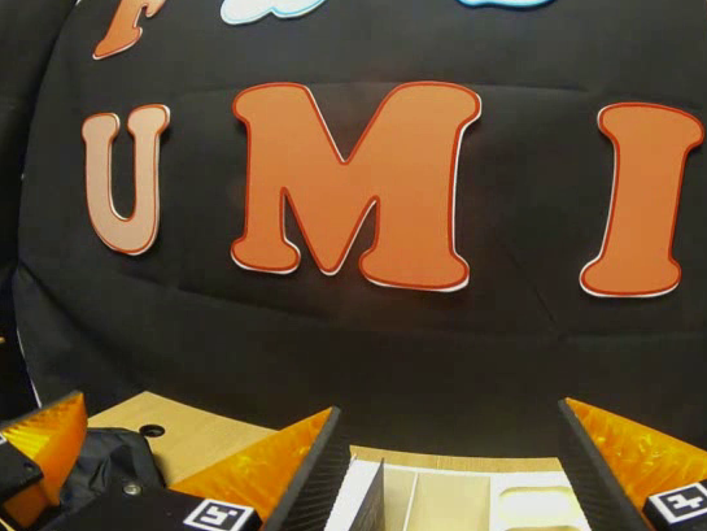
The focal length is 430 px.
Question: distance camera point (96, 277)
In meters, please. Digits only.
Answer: 0.766

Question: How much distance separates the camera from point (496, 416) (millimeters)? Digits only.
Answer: 612

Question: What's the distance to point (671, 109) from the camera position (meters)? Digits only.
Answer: 0.404

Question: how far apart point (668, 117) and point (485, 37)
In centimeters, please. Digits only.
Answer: 28.7

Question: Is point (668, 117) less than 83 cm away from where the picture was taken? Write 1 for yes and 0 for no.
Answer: 1

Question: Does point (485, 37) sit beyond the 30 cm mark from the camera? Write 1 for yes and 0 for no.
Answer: 1

